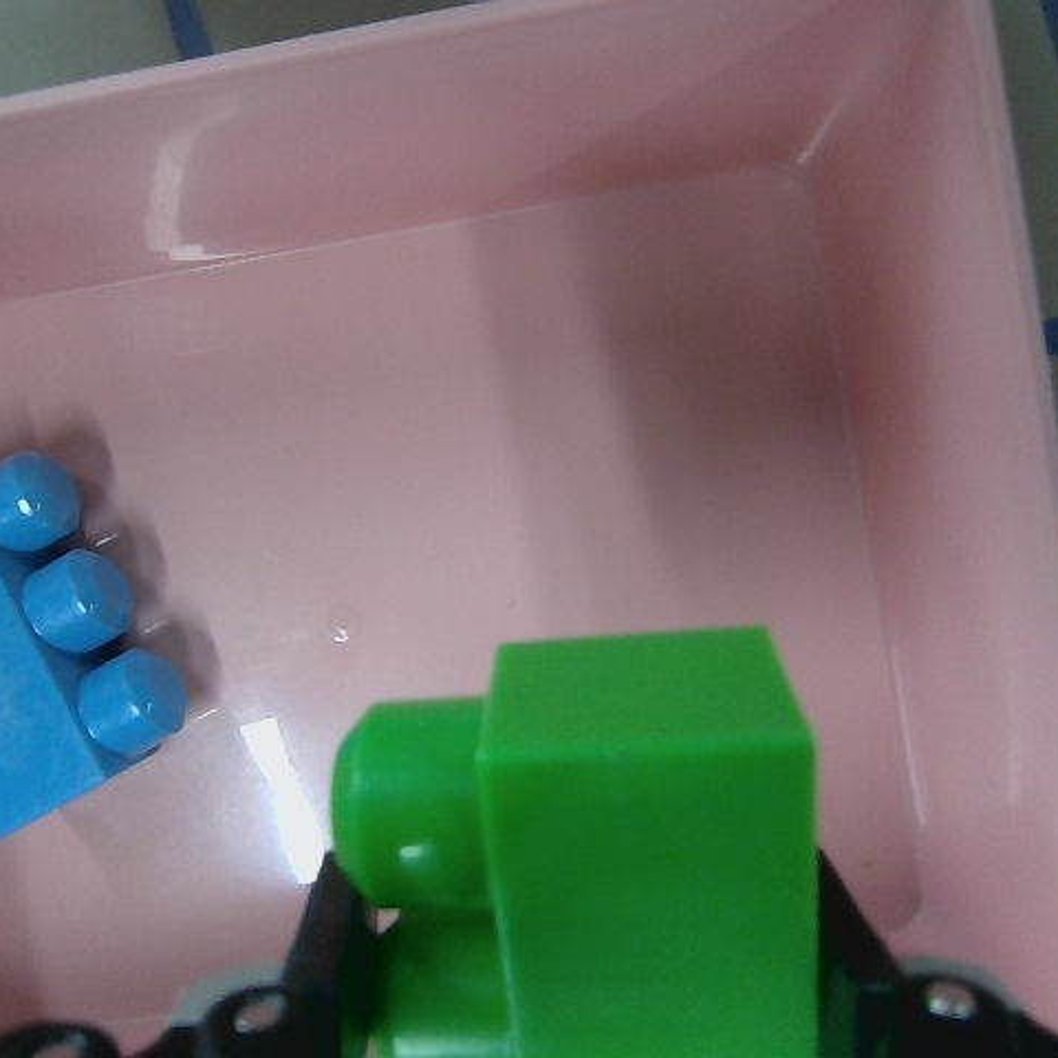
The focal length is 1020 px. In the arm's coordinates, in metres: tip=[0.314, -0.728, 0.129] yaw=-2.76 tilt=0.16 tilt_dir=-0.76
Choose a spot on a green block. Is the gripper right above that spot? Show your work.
Green block: at (589, 838)
Spot straight below the gripper: (570, 900)
Offset right in the picture ≈ 0.002 m
Offset up in the picture ≈ 0.019 m
Picture right, in the arm's axes = (cos(yaw), sin(yaw)) = (cos(-2.76), sin(-2.76)) = (-0.928, -0.372)
Picture up, in the arm's axes = (-sin(yaw), cos(yaw)) = (0.372, -0.928)
Move = offset right × picture right + offset up × picture up = 0.002 × (-0.928, -0.372) + 0.019 × (0.372, -0.928) = (0.005, -0.018) m
Goal = tip + move = (0.314, -0.728) + (0.005, -0.018) = (0.319, -0.746) m
Length of the move = √(0.005² + (-0.018)²) = 0.019 m
Lined up (within 0.02 m)? 0.019 < 0.02, so yes
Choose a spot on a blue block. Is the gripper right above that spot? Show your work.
Blue block: at (36, 721)
Spot straight below the gripper: (570, 900)
Offset right in the picture ≈ -0.138 m
Offset up in the picture ≈ 0.016 m
Picture right, in the arm's axes = (cos(yaw), sin(yaw)) = (cos(-2.76), sin(-2.76)) = (-0.928, -0.372)
Picture up, in the arm's axes = (-sin(yaw), cos(yaw)) = (0.372, -0.928)
Move = offset right × picture right + offset up × picture up = -0.138 × (-0.928, -0.372) + 0.016 × (0.372, -0.928) = (0.134, 0.036) m
Goal = tip + move = (0.314, -0.728) + (0.134, 0.036) = (0.448, -0.692) m
Length of the move = √(0.134² + 0.036²) = 0.139 m
Lined up (within 0.02 m)? 0.139 ≥ 0.02, so no
